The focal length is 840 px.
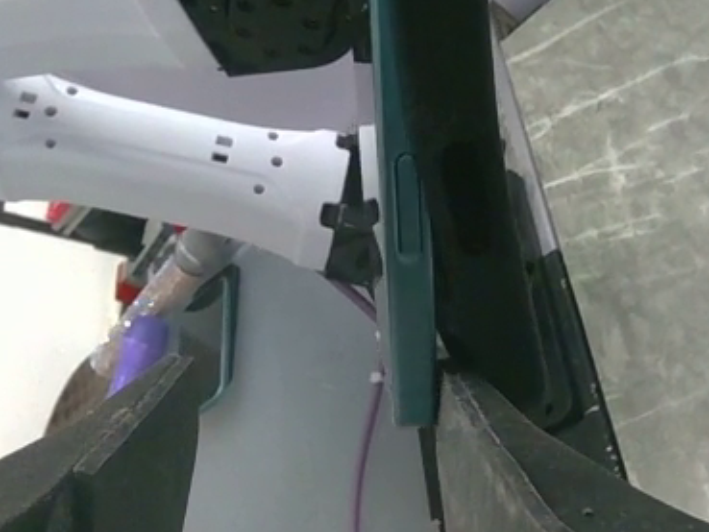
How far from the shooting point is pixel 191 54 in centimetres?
32.1

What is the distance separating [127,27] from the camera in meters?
0.318

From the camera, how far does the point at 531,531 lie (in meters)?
0.073

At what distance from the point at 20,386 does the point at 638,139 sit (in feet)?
8.049

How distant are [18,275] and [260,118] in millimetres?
2262

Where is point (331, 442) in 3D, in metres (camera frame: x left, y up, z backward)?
(0.017, -0.128, -0.604)

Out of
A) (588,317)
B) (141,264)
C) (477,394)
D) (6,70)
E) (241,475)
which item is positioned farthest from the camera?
(141,264)

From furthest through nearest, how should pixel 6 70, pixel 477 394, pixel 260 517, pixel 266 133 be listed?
1. pixel 260 517
2. pixel 266 133
3. pixel 6 70
4. pixel 477 394

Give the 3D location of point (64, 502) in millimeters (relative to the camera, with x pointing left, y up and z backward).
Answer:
(29, -23, -82)

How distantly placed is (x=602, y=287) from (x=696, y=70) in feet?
0.477

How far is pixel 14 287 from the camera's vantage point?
9.035 feet

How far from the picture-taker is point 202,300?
0.859 m

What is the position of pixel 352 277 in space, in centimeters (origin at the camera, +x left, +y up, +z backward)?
(0.1, -0.6, -44.8)

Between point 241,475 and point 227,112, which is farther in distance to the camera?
point 227,112

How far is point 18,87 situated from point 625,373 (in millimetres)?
351

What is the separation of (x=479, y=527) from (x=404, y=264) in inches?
1.79

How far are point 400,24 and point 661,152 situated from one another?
1.371 feet

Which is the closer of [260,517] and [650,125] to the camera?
[650,125]

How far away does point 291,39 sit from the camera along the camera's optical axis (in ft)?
0.996

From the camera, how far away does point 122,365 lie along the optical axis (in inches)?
34.12

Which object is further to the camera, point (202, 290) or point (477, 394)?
point (202, 290)

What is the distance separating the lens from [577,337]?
47.8cm

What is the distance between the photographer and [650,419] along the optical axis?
0.421 meters
